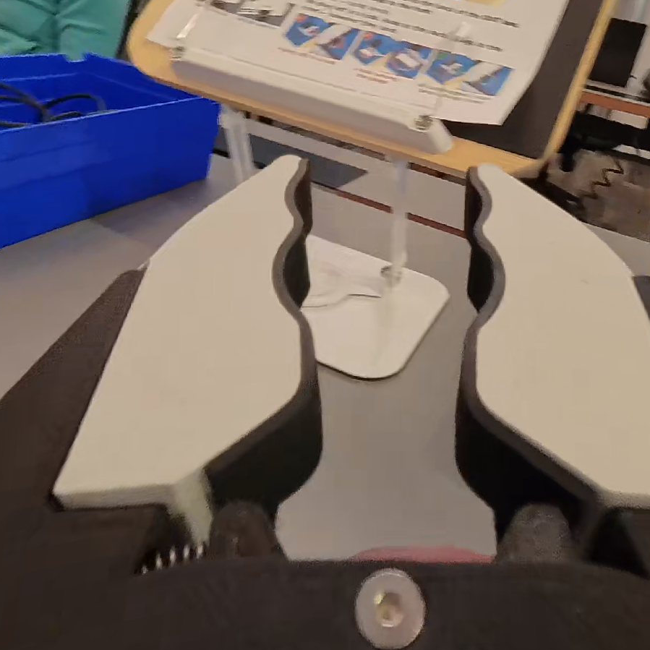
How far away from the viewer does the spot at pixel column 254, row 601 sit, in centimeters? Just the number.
6

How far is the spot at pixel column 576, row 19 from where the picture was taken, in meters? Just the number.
0.34

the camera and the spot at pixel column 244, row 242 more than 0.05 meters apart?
yes

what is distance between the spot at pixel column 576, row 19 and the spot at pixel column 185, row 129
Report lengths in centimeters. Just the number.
40

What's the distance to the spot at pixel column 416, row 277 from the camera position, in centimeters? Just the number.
53

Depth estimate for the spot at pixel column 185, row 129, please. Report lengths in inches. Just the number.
23

